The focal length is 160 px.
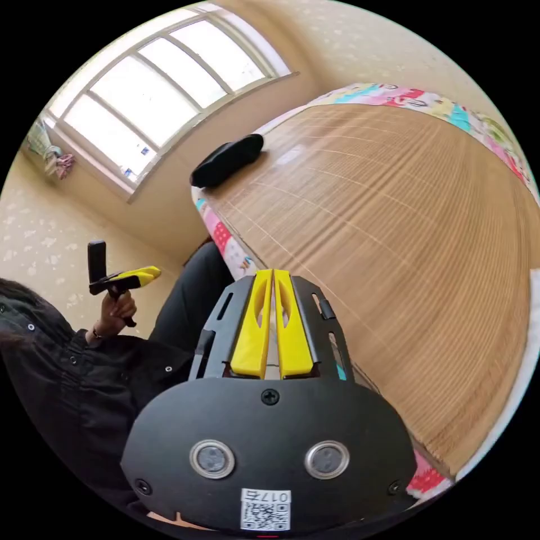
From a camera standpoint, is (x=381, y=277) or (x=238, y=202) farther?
(x=238, y=202)

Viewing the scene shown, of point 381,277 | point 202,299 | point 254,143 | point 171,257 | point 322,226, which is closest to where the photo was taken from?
point 381,277

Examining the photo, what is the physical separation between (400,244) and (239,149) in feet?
1.858

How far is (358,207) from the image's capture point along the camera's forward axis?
20.6 cm

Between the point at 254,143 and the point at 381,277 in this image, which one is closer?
the point at 381,277

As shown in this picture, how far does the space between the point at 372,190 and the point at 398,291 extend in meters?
0.174

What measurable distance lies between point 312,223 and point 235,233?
0.165 metres

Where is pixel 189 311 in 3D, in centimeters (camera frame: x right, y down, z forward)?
(-17.4, 8.1, 31.3)

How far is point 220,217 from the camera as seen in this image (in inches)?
15.43

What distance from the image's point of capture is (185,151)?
0.892 metres

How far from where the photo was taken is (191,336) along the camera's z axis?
30.2 centimetres

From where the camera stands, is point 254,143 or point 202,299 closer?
point 202,299

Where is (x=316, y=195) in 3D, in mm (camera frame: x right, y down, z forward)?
(89, -145, 262)

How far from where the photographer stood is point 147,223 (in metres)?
1.097

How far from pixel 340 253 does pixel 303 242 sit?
6.0 centimetres

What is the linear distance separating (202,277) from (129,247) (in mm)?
1199

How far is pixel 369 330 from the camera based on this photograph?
136 millimetres

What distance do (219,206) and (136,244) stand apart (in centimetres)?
119.6

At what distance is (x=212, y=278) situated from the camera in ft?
1.152

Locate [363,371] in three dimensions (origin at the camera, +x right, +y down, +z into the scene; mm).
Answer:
(92, 95, 120)

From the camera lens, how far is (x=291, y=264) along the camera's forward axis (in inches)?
8.74

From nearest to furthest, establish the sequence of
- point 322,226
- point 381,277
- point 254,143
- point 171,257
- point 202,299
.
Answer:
1. point 381,277
2. point 322,226
3. point 202,299
4. point 254,143
5. point 171,257

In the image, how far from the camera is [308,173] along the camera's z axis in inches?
11.93
